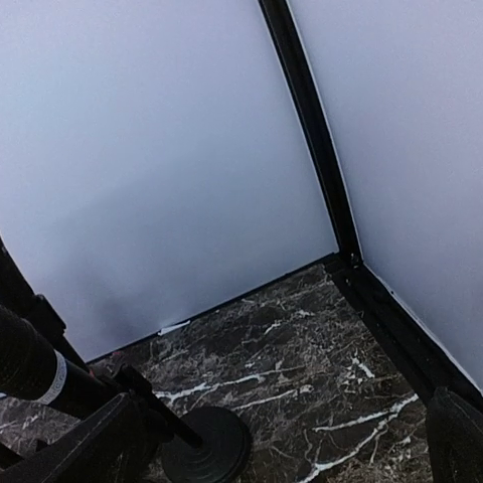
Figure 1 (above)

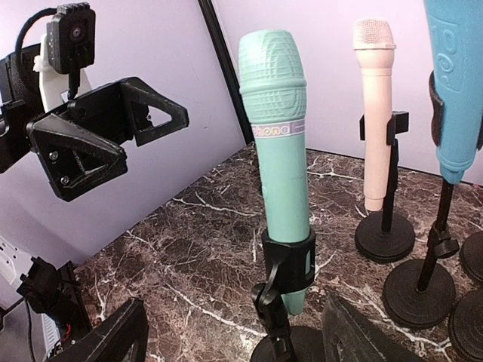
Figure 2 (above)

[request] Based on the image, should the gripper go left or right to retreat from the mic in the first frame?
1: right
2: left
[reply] 1
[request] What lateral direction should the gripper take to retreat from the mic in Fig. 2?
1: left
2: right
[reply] 1
